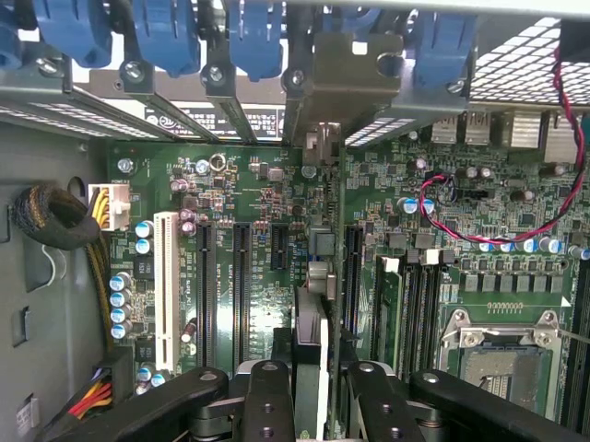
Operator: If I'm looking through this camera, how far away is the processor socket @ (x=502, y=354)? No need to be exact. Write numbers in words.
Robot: Nine inches.
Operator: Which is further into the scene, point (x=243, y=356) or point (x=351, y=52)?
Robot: Point (x=243, y=356).
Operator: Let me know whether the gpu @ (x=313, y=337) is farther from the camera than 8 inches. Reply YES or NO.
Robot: NO.
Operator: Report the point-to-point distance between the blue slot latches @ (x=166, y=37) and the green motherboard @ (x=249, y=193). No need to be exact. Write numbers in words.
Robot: Five inches.
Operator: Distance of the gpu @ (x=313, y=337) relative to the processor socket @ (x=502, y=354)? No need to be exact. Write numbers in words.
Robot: Six inches.
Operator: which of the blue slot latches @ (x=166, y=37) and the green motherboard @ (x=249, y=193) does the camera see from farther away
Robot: The green motherboard.
